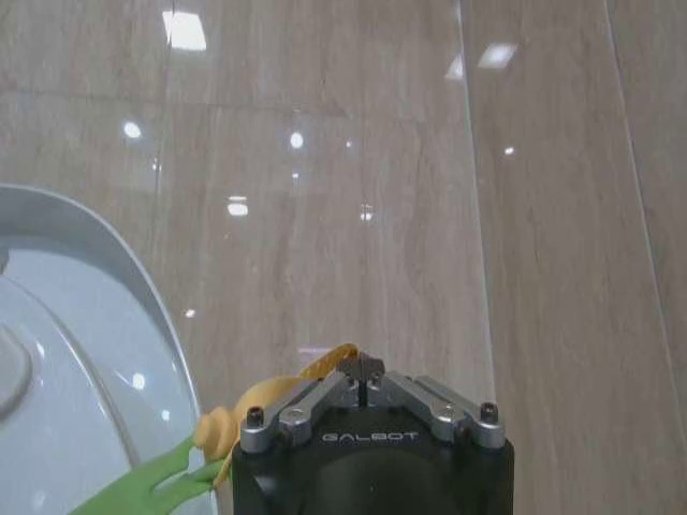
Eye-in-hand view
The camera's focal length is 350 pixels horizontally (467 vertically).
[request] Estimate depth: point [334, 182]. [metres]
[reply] 0.798 m.
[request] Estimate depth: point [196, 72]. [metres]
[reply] 0.807 m.
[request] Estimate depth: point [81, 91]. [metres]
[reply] 0.769 m.
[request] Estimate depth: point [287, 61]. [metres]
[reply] 0.838 m.
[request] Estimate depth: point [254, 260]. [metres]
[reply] 0.740 m.
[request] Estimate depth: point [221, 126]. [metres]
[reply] 0.786 m.
